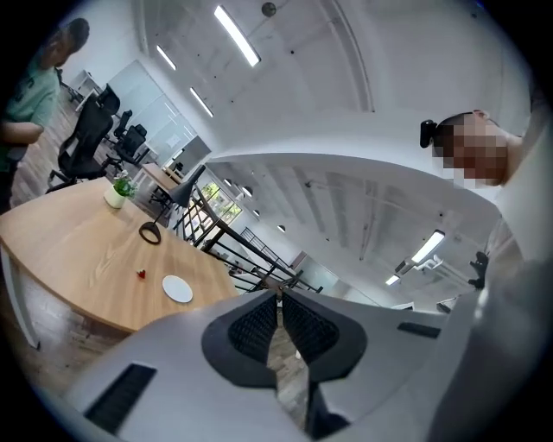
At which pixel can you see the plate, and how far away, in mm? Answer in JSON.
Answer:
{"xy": [177, 288], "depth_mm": 465}

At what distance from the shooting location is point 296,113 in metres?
2.296

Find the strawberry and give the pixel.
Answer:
[139, 274]

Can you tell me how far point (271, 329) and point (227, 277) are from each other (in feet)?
3.525

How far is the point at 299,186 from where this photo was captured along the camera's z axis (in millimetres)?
4238

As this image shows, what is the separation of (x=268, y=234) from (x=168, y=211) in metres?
5.484

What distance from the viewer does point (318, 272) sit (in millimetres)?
6368

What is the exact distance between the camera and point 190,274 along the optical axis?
2.106ft

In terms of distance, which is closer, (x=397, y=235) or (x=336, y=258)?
(x=397, y=235)

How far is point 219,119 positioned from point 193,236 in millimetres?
5040

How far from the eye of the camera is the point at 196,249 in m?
0.979

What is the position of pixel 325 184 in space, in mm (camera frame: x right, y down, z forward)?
(1275, -1035, 3336)

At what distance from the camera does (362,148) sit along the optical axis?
3.256 ft

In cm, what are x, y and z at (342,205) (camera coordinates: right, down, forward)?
(182.4, -49.5, 345.5)

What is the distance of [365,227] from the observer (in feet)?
11.163

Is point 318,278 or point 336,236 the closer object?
point 336,236

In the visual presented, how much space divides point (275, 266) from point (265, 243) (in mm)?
4939

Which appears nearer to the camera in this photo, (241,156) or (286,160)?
(286,160)

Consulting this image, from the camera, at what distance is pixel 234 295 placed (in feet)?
2.730
